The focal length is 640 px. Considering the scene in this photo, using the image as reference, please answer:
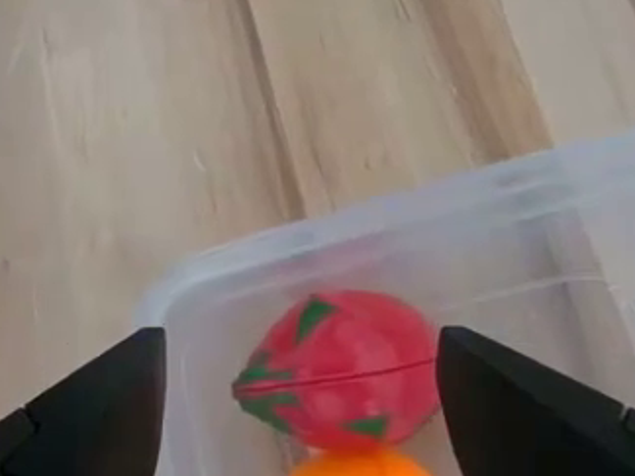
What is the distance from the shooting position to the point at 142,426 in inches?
3.24

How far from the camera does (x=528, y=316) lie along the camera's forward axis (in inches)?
8.92

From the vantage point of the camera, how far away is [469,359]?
97mm

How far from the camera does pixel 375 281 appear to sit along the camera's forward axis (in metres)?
0.233

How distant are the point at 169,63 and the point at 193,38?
14 millimetres

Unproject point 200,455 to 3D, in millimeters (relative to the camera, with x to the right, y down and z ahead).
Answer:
(-42, 78, 223)

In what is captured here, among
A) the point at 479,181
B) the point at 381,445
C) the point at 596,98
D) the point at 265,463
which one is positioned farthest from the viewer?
the point at 596,98

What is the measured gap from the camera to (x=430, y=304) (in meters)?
0.230

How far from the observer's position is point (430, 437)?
0.218 meters

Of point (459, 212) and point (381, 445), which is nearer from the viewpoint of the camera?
point (459, 212)

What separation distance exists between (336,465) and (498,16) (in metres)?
0.178

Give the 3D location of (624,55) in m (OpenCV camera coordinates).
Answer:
(0.112, -0.067, 0.245)

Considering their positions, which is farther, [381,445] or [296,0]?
[296,0]

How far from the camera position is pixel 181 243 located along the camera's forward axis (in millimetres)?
240

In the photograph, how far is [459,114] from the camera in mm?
244

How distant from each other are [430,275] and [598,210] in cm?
6.3

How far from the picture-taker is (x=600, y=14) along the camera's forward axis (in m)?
0.249

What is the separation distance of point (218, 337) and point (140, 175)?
0.237ft

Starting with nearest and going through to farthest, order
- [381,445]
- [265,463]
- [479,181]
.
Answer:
[479,181] < [381,445] < [265,463]

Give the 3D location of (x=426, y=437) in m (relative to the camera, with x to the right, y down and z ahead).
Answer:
(0.036, 0.068, 0.219)

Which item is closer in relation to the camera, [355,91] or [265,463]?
[265,463]

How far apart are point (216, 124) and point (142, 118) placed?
0.031 meters

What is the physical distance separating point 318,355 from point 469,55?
14.2cm
